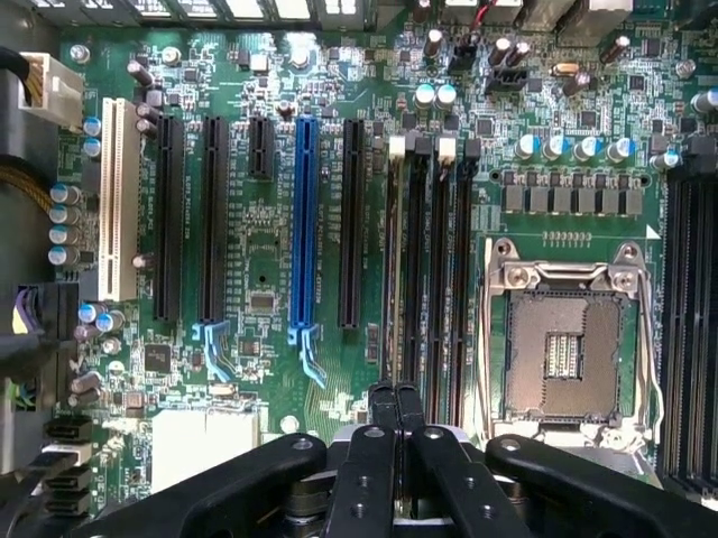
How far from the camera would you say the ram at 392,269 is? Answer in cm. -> Roughly 19.7 cm
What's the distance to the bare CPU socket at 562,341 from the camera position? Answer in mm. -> Roughly 196 mm
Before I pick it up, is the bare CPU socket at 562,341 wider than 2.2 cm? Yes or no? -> Yes
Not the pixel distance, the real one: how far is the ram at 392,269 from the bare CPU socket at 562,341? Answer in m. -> Roughly 0.083 m
